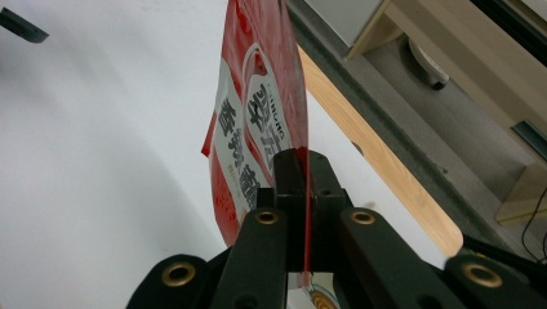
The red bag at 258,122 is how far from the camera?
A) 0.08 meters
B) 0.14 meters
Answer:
B)
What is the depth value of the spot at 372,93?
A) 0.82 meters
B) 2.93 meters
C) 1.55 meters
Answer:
C)
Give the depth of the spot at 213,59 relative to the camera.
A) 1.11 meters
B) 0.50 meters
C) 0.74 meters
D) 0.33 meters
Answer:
B)
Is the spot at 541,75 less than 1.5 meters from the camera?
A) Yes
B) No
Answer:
A)
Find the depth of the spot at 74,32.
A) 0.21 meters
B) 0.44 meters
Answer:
B)
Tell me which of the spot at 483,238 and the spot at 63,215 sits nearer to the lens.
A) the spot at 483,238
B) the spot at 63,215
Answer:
B)
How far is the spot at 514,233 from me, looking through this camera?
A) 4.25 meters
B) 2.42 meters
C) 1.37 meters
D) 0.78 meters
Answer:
C)
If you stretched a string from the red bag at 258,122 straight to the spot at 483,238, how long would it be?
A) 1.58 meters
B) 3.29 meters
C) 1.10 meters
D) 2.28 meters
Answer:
A)
